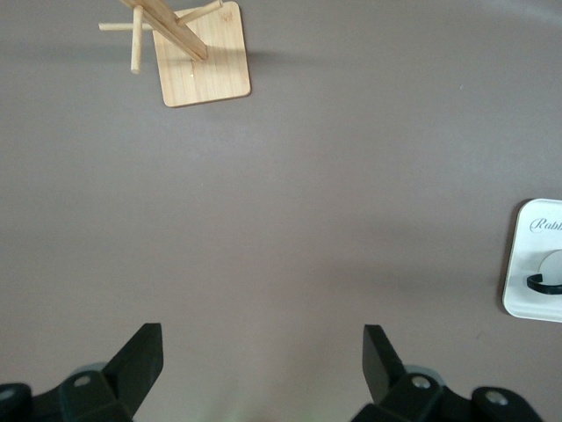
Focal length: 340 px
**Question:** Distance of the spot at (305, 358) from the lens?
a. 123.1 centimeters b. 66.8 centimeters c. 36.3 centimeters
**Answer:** b

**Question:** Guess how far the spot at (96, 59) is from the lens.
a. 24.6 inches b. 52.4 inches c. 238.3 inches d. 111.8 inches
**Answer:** a

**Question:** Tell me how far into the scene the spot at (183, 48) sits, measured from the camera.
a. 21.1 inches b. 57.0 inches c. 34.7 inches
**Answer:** a

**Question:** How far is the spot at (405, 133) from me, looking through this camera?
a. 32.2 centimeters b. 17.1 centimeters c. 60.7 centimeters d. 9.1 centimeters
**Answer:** c

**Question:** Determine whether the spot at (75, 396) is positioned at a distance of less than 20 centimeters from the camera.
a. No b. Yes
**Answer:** b

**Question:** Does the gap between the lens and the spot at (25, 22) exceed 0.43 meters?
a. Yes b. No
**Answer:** a

